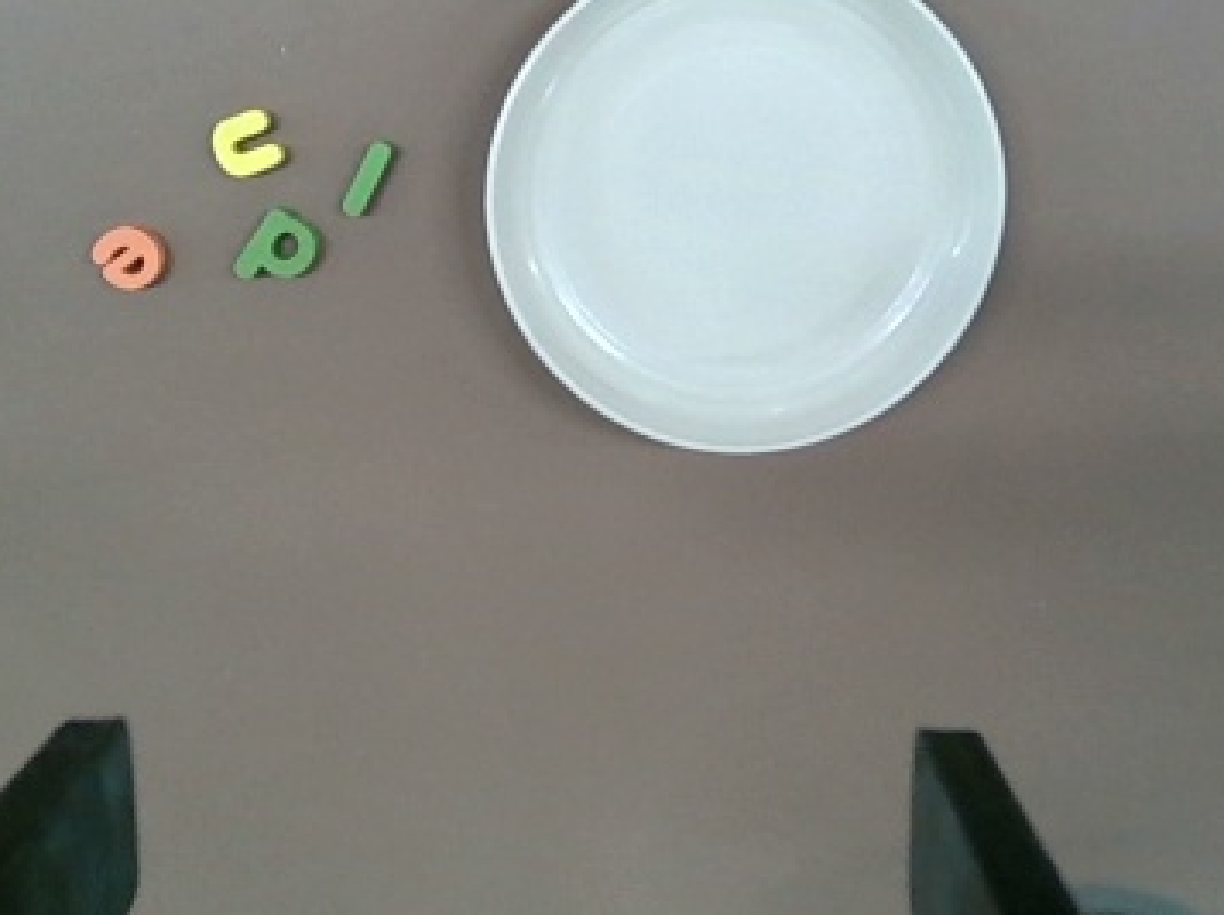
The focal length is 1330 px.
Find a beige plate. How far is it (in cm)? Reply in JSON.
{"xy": [749, 190], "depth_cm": 52.6}
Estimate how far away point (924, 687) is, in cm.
57.3
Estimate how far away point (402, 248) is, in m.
0.53
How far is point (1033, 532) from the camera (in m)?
0.56
